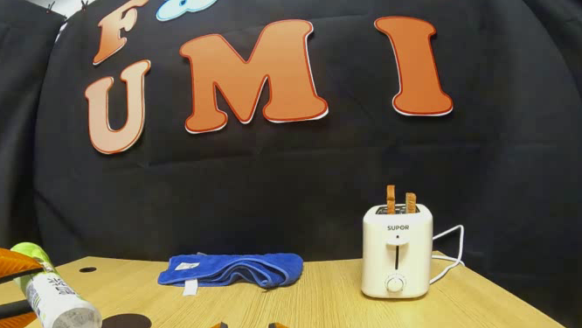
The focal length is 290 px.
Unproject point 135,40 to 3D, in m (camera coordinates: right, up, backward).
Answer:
(-0.432, 0.439, -0.661)

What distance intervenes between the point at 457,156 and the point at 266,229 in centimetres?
46.9

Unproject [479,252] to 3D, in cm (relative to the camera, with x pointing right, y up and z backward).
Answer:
(43.5, -19.7, -49.3)

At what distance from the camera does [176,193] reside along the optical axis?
0.64 meters

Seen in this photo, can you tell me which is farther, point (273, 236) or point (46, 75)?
point (46, 75)

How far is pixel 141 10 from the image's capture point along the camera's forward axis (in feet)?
2.19

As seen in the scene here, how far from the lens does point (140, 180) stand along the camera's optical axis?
653 mm

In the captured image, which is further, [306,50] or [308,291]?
[306,50]

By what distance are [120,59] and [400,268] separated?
0.91m

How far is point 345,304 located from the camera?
382 mm

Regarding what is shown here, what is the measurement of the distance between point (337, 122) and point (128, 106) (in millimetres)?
535

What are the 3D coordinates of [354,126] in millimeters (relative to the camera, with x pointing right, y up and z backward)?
(134, 91, -573)

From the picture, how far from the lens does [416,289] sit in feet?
1.17

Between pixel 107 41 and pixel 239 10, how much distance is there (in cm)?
46.3

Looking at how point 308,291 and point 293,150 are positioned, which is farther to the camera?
point 293,150

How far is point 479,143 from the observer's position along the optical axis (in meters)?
0.51

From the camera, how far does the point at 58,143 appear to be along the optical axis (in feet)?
2.31

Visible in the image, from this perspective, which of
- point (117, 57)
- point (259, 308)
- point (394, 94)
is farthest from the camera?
point (117, 57)

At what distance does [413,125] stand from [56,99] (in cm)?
112.1

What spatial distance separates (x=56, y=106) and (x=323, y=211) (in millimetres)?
981

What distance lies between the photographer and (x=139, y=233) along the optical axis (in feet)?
2.17

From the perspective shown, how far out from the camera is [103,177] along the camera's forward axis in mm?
668

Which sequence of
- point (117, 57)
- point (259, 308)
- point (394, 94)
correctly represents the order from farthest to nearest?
point (117, 57) → point (394, 94) → point (259, 308)
